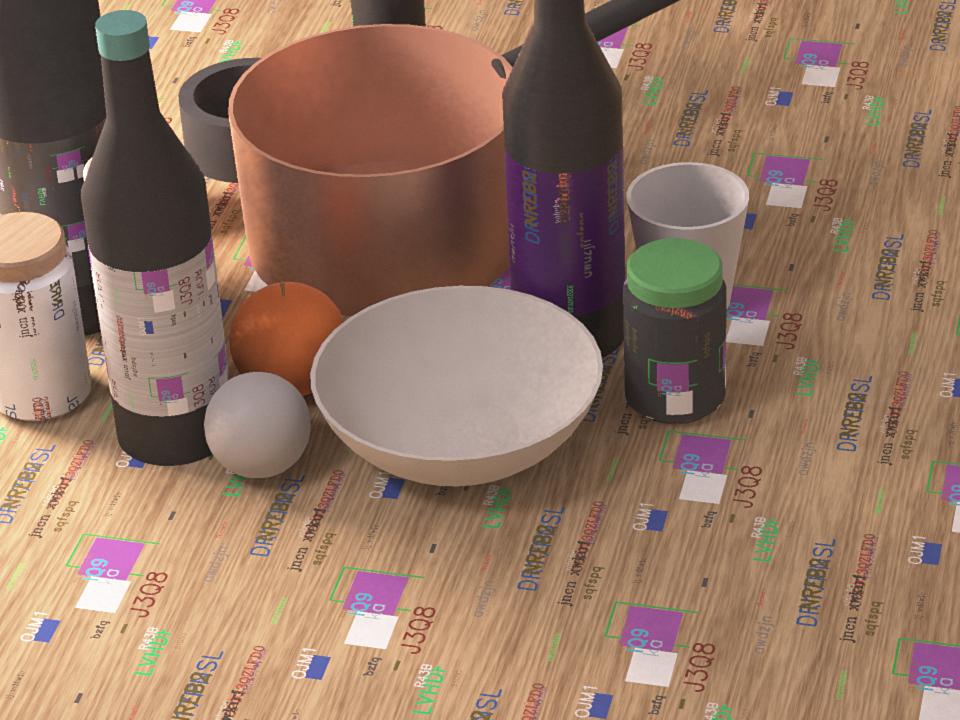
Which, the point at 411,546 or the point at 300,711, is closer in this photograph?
the point at 300,711

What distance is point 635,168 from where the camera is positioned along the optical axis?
2.08 m

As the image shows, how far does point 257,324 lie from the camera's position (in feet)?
6.03

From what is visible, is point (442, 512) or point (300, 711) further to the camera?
point (442, 512)

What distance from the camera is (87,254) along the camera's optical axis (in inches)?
75.11

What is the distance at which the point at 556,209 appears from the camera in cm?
182.0

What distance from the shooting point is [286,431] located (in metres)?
1.77

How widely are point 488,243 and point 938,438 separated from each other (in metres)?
0.34

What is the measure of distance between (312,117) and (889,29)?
47.6cm

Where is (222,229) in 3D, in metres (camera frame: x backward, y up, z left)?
(-2.041, 0.093, 0.183)

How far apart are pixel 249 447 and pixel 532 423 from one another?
18.8cm

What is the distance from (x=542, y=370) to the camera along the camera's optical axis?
185.3 cm

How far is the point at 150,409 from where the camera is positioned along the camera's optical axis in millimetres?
1798

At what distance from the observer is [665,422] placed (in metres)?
1.83

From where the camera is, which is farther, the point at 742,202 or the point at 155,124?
the point at 742,202

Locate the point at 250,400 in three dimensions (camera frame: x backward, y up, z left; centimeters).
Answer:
(-177.0, -2.5, 14.2)

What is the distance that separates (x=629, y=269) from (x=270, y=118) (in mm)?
357
